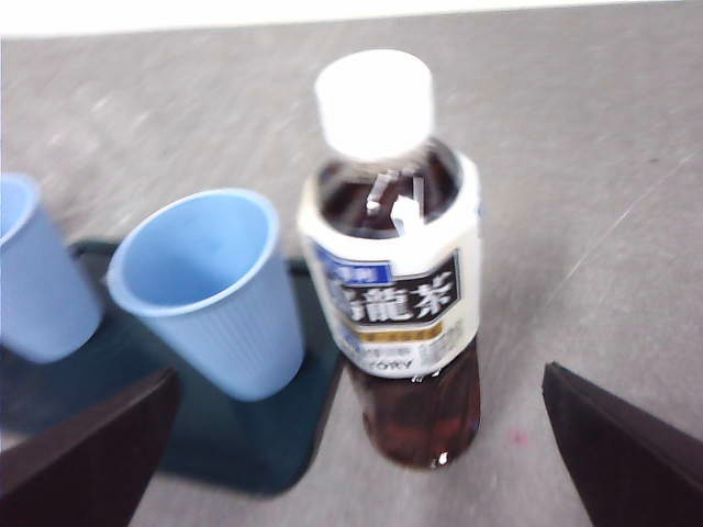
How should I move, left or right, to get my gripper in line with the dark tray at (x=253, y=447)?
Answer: Looks like left.
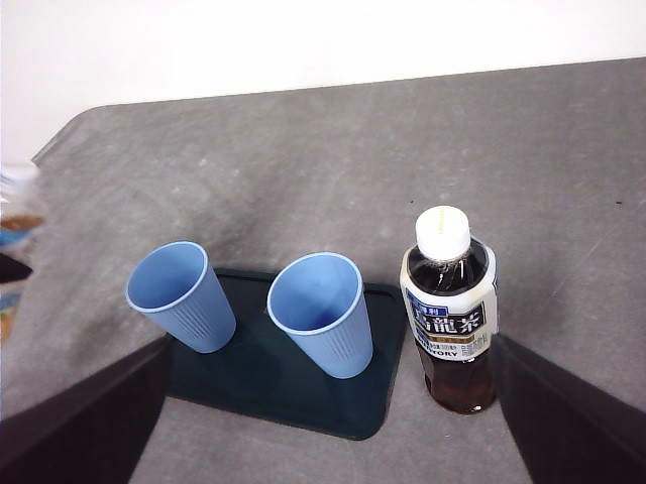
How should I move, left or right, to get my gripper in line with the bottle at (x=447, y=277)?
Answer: Looks like right.
